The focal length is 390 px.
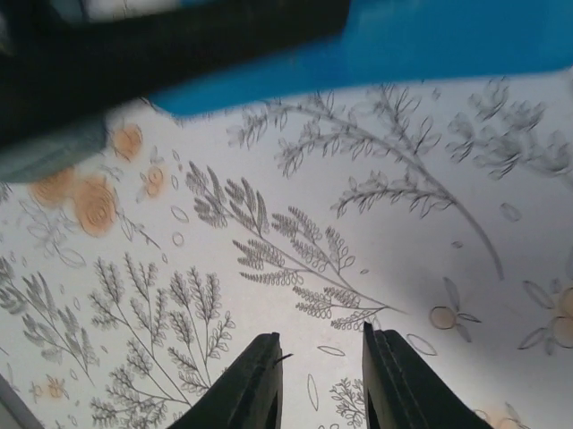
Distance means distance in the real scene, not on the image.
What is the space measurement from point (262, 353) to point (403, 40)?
4.60 inches

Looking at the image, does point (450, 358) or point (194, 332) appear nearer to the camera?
point (450, 358)

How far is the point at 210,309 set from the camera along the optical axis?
171mm

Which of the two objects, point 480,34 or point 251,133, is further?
point 251,133

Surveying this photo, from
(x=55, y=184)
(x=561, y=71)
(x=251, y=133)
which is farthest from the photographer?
(x=55, y=184)

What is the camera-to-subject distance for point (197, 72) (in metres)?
0.074

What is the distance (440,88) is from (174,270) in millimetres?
136

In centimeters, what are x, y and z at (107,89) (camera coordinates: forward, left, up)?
(6.6, 2.9, 2.0)

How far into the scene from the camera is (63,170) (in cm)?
21.3

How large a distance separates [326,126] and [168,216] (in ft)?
0.279

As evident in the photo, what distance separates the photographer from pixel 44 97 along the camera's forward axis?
2.39 inches

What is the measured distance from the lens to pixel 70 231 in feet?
0.698

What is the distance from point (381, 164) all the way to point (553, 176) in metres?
0.055

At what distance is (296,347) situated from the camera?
152 millimetres

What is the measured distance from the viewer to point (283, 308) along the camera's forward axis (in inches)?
6.10

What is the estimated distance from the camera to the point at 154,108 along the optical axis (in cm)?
18.8

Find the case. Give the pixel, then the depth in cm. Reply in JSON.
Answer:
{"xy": [443, 44], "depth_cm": 12.9}

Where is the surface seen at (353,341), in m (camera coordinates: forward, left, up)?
(0.141, -0.025, -0.048)
